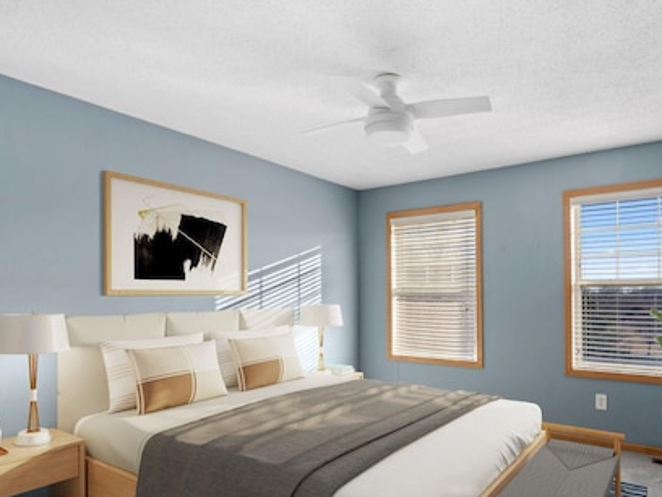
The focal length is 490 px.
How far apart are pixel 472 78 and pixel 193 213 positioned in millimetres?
2395

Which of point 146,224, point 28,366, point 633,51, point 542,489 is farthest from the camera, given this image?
point 146,224

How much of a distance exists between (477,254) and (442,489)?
10.6 feet

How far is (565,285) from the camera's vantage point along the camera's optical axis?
430 centimetres

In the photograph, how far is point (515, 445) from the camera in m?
2.61

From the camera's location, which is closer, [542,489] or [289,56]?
[542,489]

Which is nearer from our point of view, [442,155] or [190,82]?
[190,82]

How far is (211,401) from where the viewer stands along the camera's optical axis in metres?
3.28

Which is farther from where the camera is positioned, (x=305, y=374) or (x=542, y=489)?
(x=305, y=374)

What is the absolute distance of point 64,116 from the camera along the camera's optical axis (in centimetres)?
343

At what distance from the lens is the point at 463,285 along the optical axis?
5042 millimetres

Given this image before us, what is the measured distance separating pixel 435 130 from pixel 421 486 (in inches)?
106

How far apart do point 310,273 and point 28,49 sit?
2999 mm

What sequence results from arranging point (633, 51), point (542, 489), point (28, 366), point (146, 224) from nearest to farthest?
1. point (542, 489)
2. point (633, 51)
3. point (28, 366)
4. point (146, 224)

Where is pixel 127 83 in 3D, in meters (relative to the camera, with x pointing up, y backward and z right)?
(0.99, -3.22, -1.21)

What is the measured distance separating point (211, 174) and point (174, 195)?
0.43 metres

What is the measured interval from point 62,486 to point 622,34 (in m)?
3.97

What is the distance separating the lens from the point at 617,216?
4.14 metres

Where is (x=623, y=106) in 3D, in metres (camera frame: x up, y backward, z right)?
(0.98, -3.26, 2.02)

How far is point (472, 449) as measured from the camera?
238 cm

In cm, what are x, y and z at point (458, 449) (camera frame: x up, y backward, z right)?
(-101, -235, 64)

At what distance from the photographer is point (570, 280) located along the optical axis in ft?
14.1

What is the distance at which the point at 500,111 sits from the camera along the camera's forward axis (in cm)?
340
